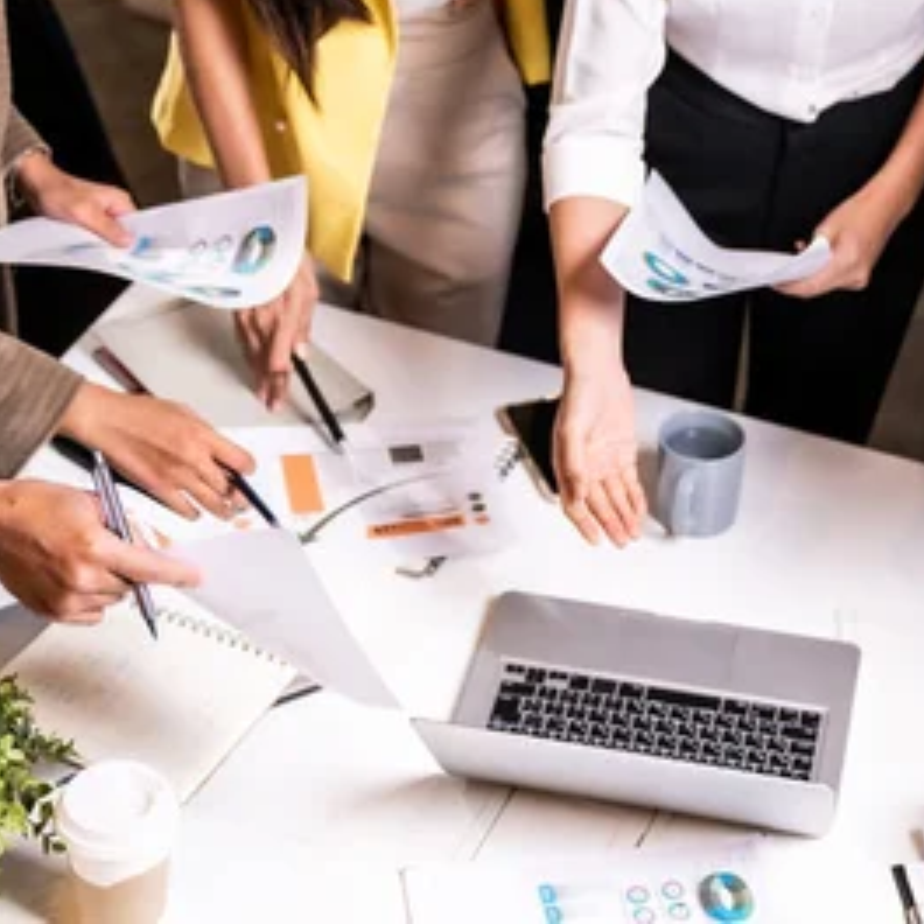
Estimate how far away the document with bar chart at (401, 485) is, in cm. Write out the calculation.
Opposite edges: (278, 510), (509, 487)
Physical size across the view ≈ 23.6 cm
Apparent size = √((509 - 278)² + (510 - 487)²) = 232 px
Focal length ≈ 2250 px
Distance from the camera = focal length × physical size / apparent size = 2250 × 23.6 / 232 = 228.9 cm
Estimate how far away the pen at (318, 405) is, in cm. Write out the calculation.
Opposite edges: (291, 354), (342, 445)
Physical size across the view ≈ 11.0 cm
Apparent size = √((342 - 291)² + (445 - 354)²) = 104 px
Distance from the camera = focal length × physical size / apparent size = 2250 × 11.0 / 104 = 238.0 cm
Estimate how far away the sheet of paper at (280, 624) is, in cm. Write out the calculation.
Opposite edges: (177, 542), (400, 708)
Physical size across the view ≈ 21.8 cm
Apparent size = √((400 - 177)² + (708 - 542)²) = 278 px
Distance from the camera = focal length × physical size / apparent size = 2250 × 21.8 / 278 = 176.4 cm
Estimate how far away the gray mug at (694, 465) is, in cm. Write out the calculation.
Opposite edges: (697, 407), (697, 539)
Physical size across the view ≈ 13.0 cm
Apparent size = 539 - 407 = 132 px
Distance from the camera = focal length × physical size / apparent size = 2250 × 13.0 / 132 = 221.6 cm
